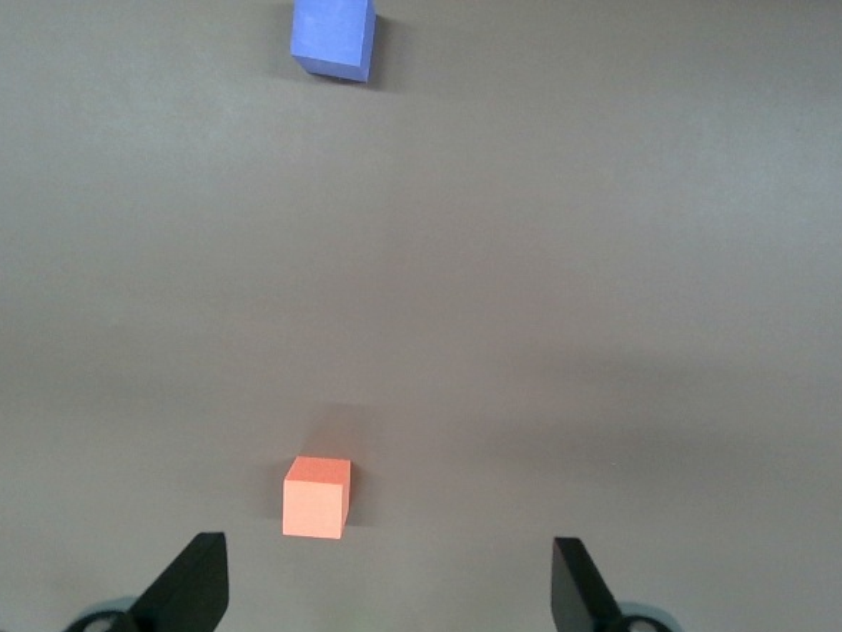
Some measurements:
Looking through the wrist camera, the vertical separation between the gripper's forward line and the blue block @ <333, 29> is 285 millimetres up.
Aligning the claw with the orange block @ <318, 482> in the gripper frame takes 101 millimetres left and 126 millimetres down.
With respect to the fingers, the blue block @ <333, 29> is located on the left.
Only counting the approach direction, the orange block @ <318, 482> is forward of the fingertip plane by 390 millimetres.
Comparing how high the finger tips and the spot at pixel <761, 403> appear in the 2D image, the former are lower.
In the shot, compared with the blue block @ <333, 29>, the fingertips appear lower.
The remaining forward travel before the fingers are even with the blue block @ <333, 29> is 325 millimetres.
